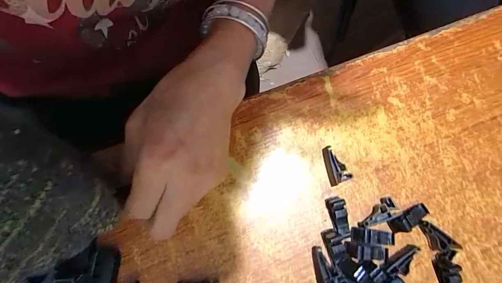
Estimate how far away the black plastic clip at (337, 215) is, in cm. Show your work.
Endpoints: (333, 196), (345, 234)
Physical size ≈ 2.9 cm
Size in the image = √((345 - 333)² + (234 - 196)²) = 40 px
Focal length ≈ 270 px
Distance from the camera = focal length · physical size / size in the image = 270 · 2.9 / 40 = 19.6 cm
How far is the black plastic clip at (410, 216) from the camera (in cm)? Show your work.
Endpoints: (392, 231), (426, 207)
Physical size ≈ 3.0 cm
Size in the image = √((426 - 392)² + (231 - 207)²) = 42 px
Distance from the camera = focal length · physical size / size in the image = 270 · 3.0 / 42 = 19.3 cm
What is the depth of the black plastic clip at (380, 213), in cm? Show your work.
Endpoints: (357, 224), (395, 204)
Physical size ≈ 3.2 cm
Size in the image = √((395 - 357)² + (224 - 204)²) = 43 px
Distance from the camera = focal length · physical size / size in the image = 270 · 3.2 / 43 = 20.1 cm
